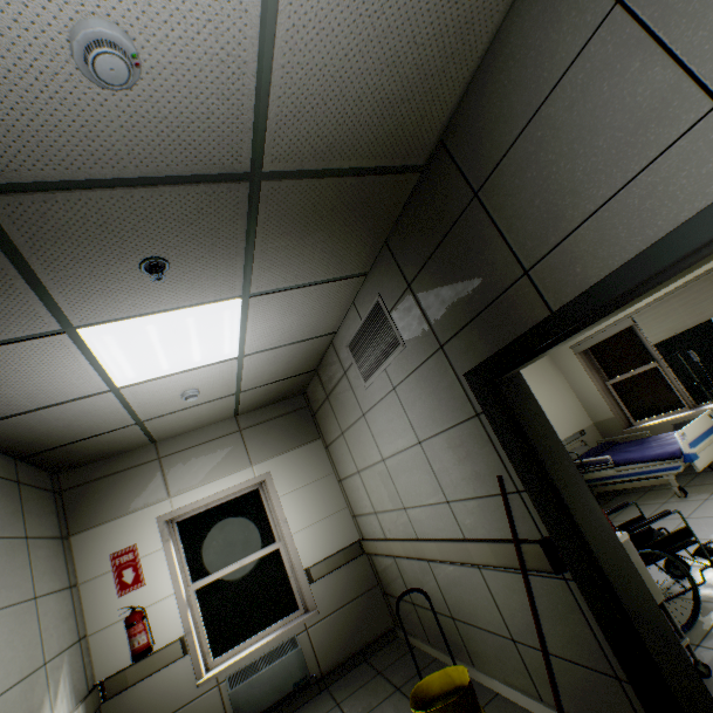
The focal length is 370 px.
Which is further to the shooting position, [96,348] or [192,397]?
[192,397]

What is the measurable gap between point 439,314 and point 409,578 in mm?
3030

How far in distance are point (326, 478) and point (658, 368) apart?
551cm

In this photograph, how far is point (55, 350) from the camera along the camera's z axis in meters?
2.28

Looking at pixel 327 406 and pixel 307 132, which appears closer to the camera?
pixel 307 132

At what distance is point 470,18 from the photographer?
145 centimetres

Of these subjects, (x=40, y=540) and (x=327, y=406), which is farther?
(x=327, y=406)

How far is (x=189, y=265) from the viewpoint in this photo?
2070mm

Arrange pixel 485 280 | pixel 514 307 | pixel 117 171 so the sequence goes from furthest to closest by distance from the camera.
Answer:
pixel 485 280, pixel 514 307, pixel 117 171

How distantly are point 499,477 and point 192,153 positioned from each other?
90.2 inches

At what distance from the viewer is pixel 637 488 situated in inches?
227

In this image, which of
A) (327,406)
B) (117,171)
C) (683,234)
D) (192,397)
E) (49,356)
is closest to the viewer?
(683,234)

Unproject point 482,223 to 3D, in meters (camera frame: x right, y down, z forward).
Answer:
(0.65, -0.68, 1.90)

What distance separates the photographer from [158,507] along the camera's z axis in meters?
4.48

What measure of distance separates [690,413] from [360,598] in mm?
5458

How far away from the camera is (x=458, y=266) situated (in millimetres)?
2128

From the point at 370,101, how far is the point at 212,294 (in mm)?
1446

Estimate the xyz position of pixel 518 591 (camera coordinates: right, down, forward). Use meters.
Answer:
(1.05, 1.53, 2.43)

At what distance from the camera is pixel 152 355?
2.78 metres

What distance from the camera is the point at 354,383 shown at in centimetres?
386

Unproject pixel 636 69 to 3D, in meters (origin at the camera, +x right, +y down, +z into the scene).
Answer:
(0.91, -0.94, 1.19)

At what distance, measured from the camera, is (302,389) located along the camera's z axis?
17.3 ft

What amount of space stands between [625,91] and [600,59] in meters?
0.16
